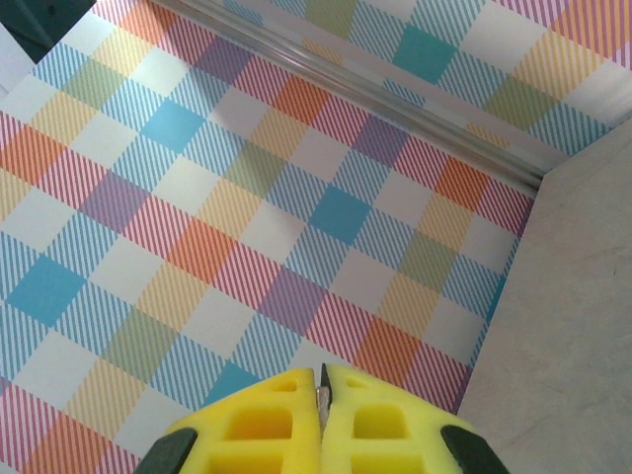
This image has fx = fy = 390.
Could you estimate how far the plaid wall at (326,217) is from the camera? Use cm.
=> 68.9
Could you estimate how far the spot at pixel (372,362) is from the camera? Use cm.
=> 62.3
Could you estimate how far the spot at pixel (300,332) is from the camera? Use cm.
=> 62.6
Could you estimate how far the spot at pixel (408,380) is from the camera? Use cm.
=> 62.0
Could you estimate how far the spot at pixel (209,412) is from the camera? Use cm.
=> 6.9
Could you estimate how far the spot at pixel (275,299) is from the camera? Use cm.
=> 63.8
Please estimate how far the spot at pixel (193,43) lies from the plaid wall at (326,217). Use cm.
=> 44.8
Estimate how far from the lens the spot at pixel (348,48) is. Use cm.
=> 71.0
